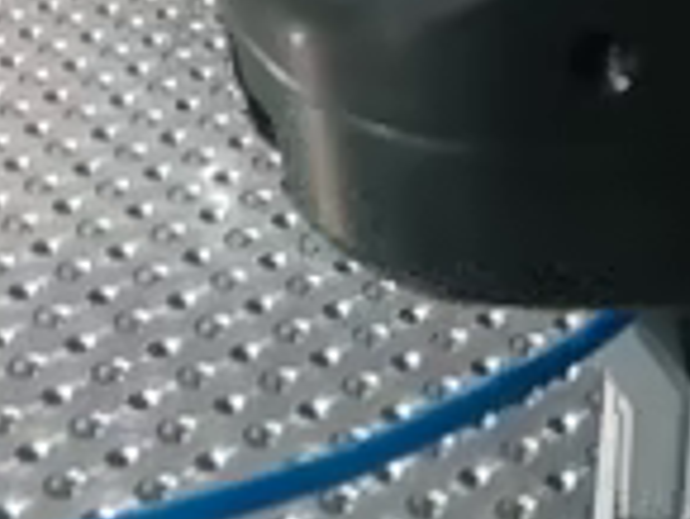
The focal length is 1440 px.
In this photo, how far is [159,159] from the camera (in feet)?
1.45

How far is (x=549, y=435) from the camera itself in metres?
0.34

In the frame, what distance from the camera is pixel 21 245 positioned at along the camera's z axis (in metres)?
0.41

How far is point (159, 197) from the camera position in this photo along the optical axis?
16.81 inches

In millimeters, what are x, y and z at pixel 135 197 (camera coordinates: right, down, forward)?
(-58, -17, 428)

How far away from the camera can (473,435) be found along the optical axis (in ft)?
1.11

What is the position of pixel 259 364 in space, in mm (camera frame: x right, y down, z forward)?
(-21, 26, 363)

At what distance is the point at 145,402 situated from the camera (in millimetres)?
356

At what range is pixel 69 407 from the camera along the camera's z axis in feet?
1.16

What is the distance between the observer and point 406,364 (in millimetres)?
363

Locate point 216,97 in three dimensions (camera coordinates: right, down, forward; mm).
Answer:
(-39, -50, 474)

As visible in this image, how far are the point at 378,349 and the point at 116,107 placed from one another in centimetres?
14.6

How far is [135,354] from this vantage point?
36.9 centimetres
